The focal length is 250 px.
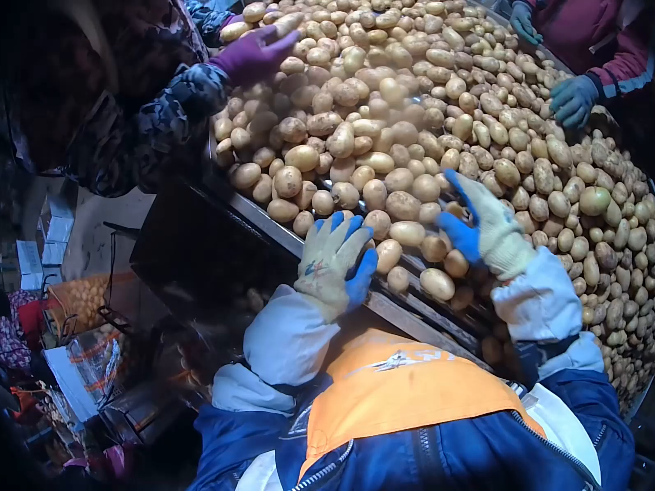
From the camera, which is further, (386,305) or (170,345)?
(170,345)

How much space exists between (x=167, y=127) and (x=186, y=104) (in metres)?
0.040

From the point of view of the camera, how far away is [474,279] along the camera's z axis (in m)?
0.417

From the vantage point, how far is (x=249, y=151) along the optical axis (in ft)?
1.480

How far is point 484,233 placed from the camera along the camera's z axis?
0.884ft

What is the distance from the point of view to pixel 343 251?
0.339 metres

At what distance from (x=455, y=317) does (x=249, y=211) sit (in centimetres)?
42.4

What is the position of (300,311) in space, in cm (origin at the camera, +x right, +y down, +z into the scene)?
(-3.6, 8.5, 31.9)

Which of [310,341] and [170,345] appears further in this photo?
[170,345]

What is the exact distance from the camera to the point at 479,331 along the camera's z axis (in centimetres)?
41.1

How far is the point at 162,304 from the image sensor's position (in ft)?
1.457

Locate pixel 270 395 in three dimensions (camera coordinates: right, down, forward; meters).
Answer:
(-0.080, 0.200, 0.287)

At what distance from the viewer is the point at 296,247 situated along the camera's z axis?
0.408 meters

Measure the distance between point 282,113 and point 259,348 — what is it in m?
0.406

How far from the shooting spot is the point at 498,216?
263 millimetres

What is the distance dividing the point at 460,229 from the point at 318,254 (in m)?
0.200

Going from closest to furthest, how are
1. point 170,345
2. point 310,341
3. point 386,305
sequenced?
point 310,341, point 386,305, point 170,345

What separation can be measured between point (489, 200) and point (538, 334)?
0.617 feet

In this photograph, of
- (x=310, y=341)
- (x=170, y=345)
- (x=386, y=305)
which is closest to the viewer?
(x=310, y=341)

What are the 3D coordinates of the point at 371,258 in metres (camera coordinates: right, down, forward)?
(0.064, 0.019, 0.363)

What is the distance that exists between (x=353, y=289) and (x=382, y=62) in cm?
49.8

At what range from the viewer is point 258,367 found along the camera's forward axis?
300 mm
